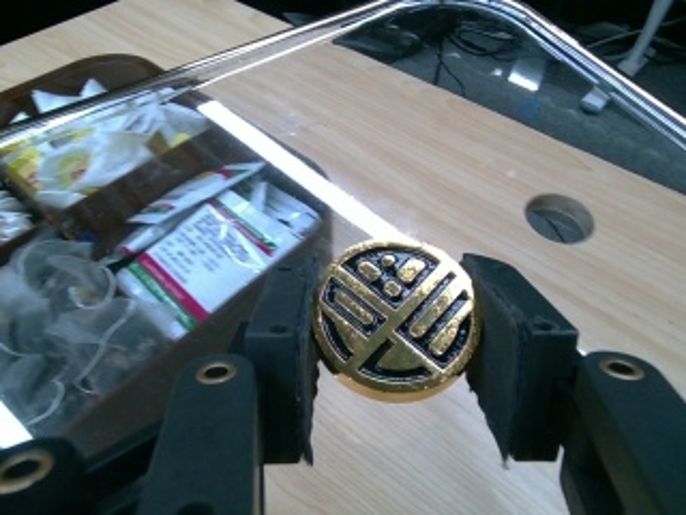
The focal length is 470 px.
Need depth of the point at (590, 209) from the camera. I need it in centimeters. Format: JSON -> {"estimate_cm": 34.7}
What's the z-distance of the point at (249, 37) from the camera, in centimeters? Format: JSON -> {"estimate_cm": 50.4}
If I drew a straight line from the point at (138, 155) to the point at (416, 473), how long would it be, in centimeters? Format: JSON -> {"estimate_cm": 25.2}
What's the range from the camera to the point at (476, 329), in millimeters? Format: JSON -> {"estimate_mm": 85}
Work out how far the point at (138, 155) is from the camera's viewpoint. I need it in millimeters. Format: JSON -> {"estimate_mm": 301}
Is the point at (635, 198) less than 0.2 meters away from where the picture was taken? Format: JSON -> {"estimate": false}
